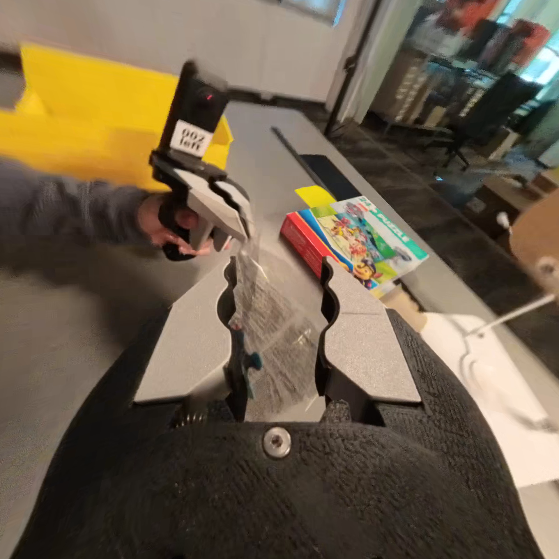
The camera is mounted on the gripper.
the spot at pixel x=343, y=45 depth estimate: 107.7 in
the spot at pixel x=527, y=357 depth estimate: 16.4 in
est. distance the red picture box at x=348, y=239 to the bag at x=266, y=320: 11.1 in
the spot at pixel x=319, y=374 to the bench at x=272, y=169 straight line: 21.4 in
range the spot at pixel x=527, y=357 to the spot at pixel x=463, y=161: 170.9 in
camera-to-bench at x=272, y=169 distance: 21.3 in
closest between the bag at x=266, y=320 and the spot at pixel x=319, y=374: The spot at pixel x=319, y=374
